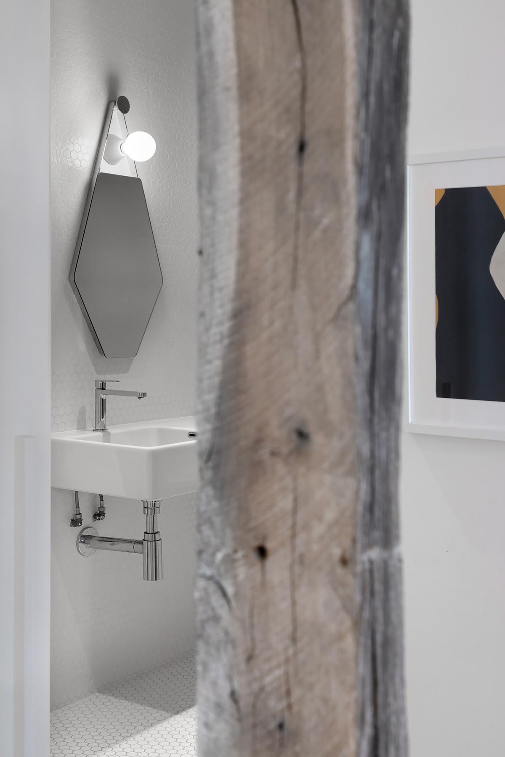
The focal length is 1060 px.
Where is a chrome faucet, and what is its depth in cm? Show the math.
Location: (103, 400)
Edges: (93, 430), (118, 381)
Size in the image = sqrt((118 - 93)**2 + (430 - 381)**2) = 55 px
True size ~ 14.8 cm
Distance = focal length * true size / size in the image = 1060 * 14.8 / 55 = 285.2 cm
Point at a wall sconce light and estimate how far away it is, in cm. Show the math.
Location: (128, 143)
Edges: (120, 97), (131, 160)
Size in the image = sqrt((131 - 120)**2 + (160 - 97)**2) = 64 px
True size ~ 17.5 cm
Distance = focal length * true size / size in the image = 1060 * 17.5 / 64 = 289.8 cm
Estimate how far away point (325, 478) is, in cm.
138.8
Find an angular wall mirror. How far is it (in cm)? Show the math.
Location: (116, 247)
Edges: (114, 101), (116, 356)
Size in the image = sqrt((116 - 114)**2 + (356 - 101)**2) = 255 px
True size ~ 70.1 cm
Distance = focal length * true size / size in the image = 1060 * 70.1 / 255 = 291.4 cm
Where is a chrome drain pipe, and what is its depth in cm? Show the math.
Location: (130, 544)
Edges: (77, 541), (160, 543)
Size in the image = sqrt((160 - 77)**2 + (543 - 541)**2) = 83 px
True size ~ 21.5 cm
Distance = focal length * true size / size in the image = 1060 * 21.5 / 83 = 274.6 cm
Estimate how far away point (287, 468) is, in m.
1.392
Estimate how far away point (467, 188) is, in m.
2.219
